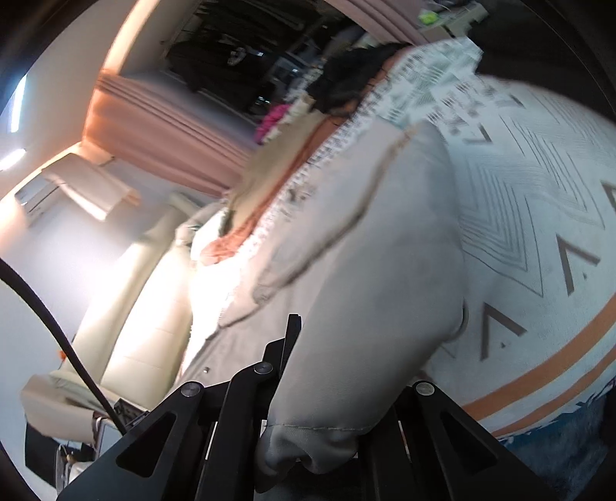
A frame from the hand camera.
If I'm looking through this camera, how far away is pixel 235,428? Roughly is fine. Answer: 6 cm
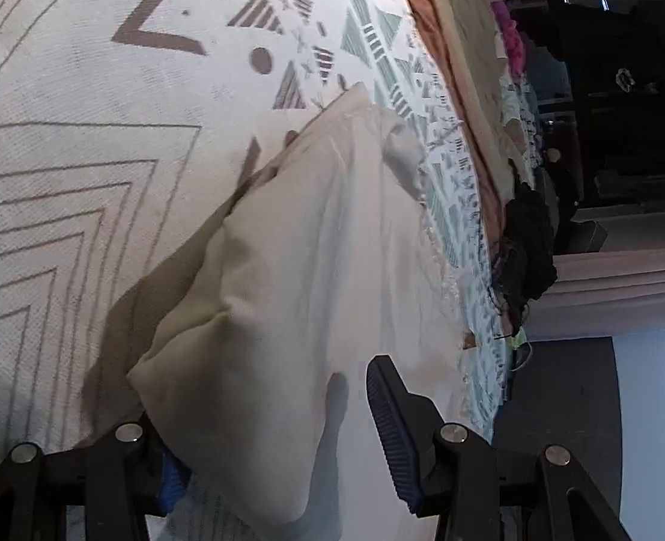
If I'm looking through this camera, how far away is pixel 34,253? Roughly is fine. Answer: 7 cm
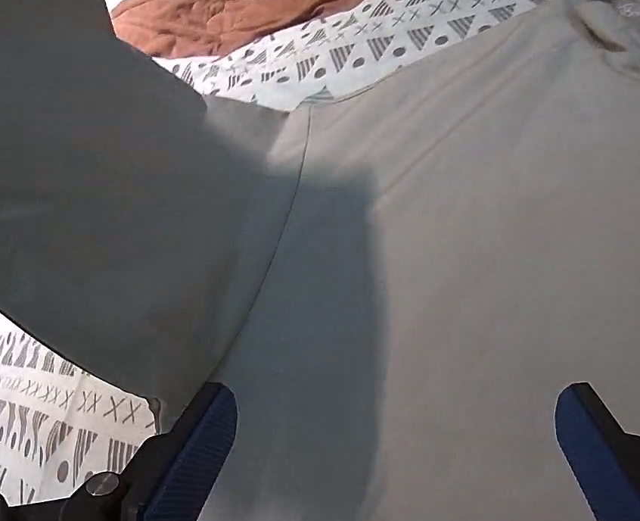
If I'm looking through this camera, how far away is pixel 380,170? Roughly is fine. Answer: 31 cm
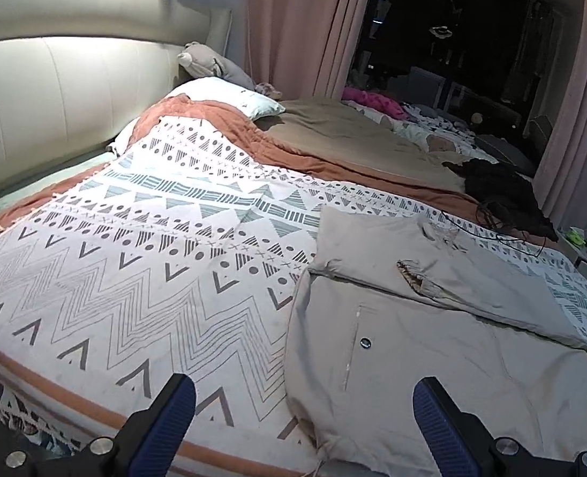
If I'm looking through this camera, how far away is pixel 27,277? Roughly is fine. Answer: 35 cm
